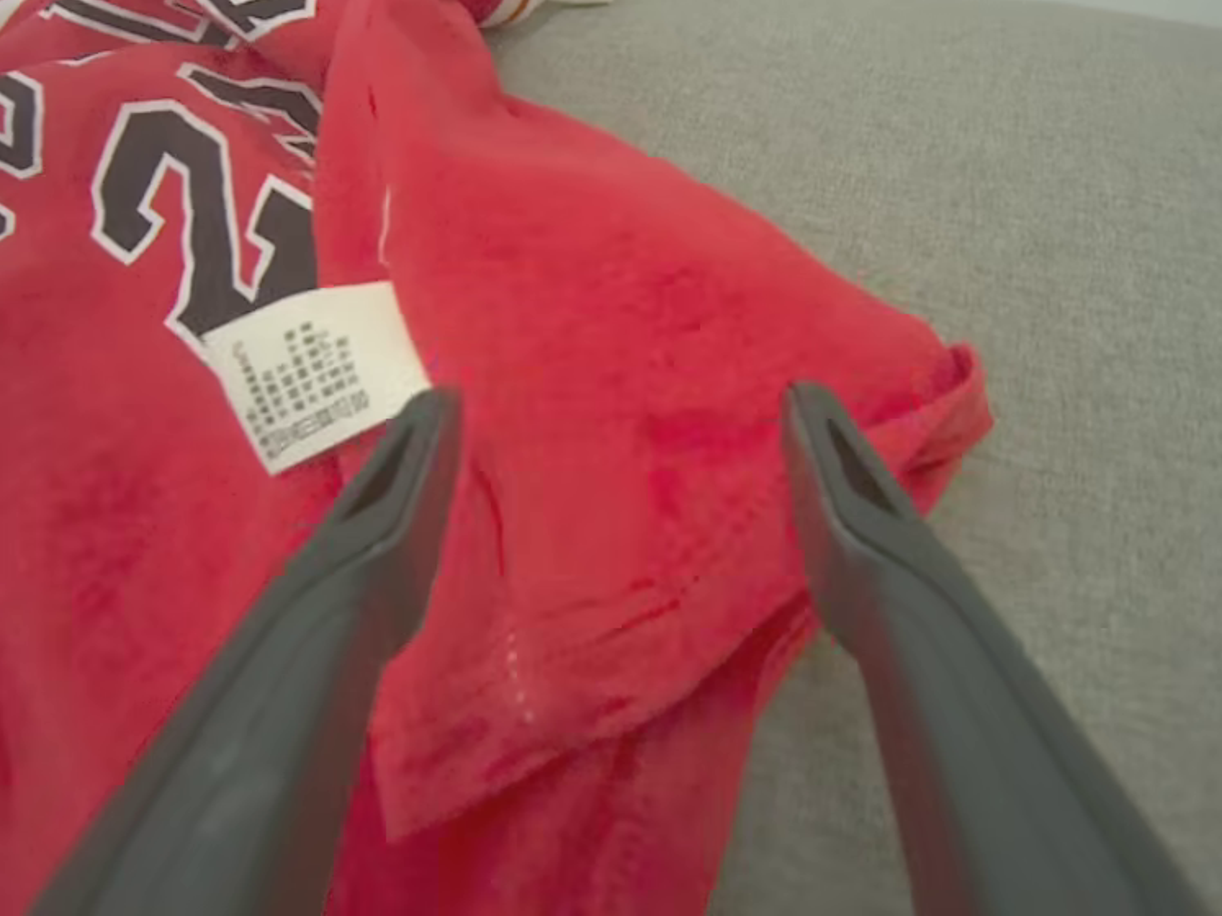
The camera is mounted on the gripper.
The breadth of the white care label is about 3.0 cm.
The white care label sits 12.4 cm from the camera.
